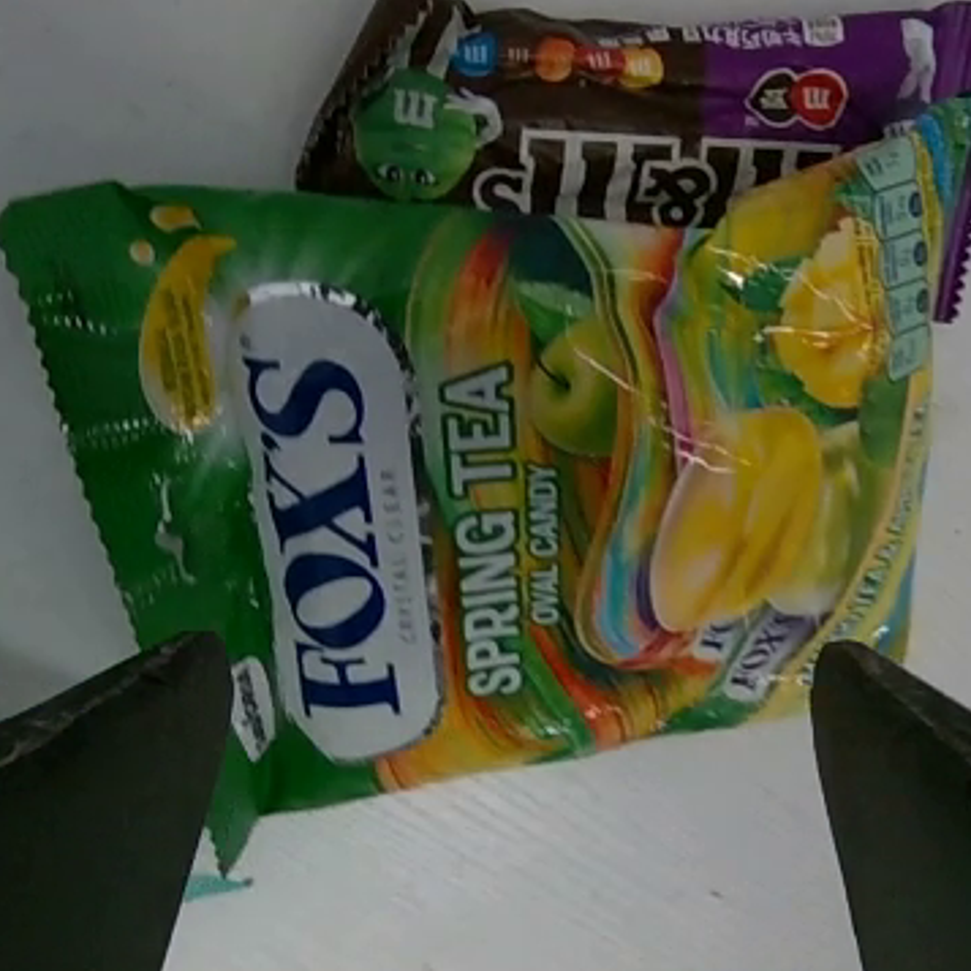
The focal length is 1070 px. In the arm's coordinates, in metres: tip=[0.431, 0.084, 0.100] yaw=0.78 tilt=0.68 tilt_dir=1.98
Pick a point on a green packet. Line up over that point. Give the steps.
Green packet: pixel (509, 490)
Going straight down, the gripper lands at: (456, 577)
Gap right in the picture ≈ 0.009 m
Gap up in the picture ≈ 0.016 m
Picture right, in the arm's axes = (cos(yaw), sin(yaw)) = (cos(0.78), sin(0.78)) = (0.711, 0.703)
Picture up, in the arm's axes = (-sin(yaw), cos(yaw)) = (-0.703, 0.711)
Move = gap right × picture right + gap up × picture up = 0.009 × (0.711, 0.703) + 0.016 × (-0.703, 0.711) = (-0.005, 0.018) m
Goal = tip + move = (0.431, 0.084) + (-0.005, 0.018) = (0.426, 0.102) m
Distance to move = √((-0.005)² + 0.018²) = 0.019 m
Lined up before the move (within 0.02 m)? 0.019 < 0.02, so yes
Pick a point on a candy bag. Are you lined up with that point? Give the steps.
Candy bag: pixel (509, 110)
Going straight down, the gripper lands at: (456, 577)
Gap right in the picture ≈ 0.014 m
Gap up in the picture ≈ 0.081 m
Picture right, in the arm's axes = (cos(yaw), sin(yaw)) = (cos(0.78), sin(0.78)) = (0.711, 0.703)
Picture up, in the arm's axes = (-sin(yaw), cos(yaw)) = (-0.703, 0.711)
Move = gap right × picture right + gap up × picture up = 0.014 × (0.711, 0.703) + 0.081 × (-0.703, 0.711) = (-0.047, 0.067) m
Goal = tip + move = (0.431, 0.084) + (-0.047, 0.067) = (0.384, 0.151) m
Distance to move = √((-0.047)² + 0.067²) = 0.082 m
Lined up (within 0.02 m)? 0.082 ≥ 0.02, so no
